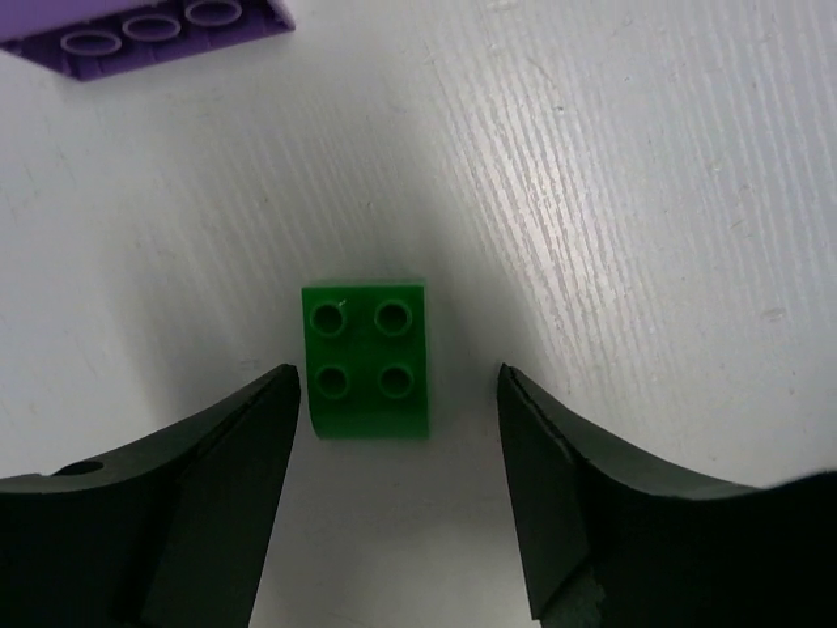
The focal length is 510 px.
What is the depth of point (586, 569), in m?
0.076
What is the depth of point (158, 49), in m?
0.137
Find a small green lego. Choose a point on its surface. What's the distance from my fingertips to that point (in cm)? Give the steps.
Where the fingertips would meet: pixel (397, 379), depth ≈ 14.9 cm
Small green lego: pixel (366, 360), depth ≈ 13.2 cm
Forward = object depth - fingertip depth = 13.2 - 14.9 = -1.7 cm
Right of the fingertips ≈ -0.7 cm
Down from the fingertips ≈ -0.7 cm
Distance = √(forward² + right² + down²) = √((-1.7)² + (-0.7)² + (-0.7)²) = 2.0 cm
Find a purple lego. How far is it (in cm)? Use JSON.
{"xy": [144, 33], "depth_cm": 12.3}
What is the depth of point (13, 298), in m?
0.153
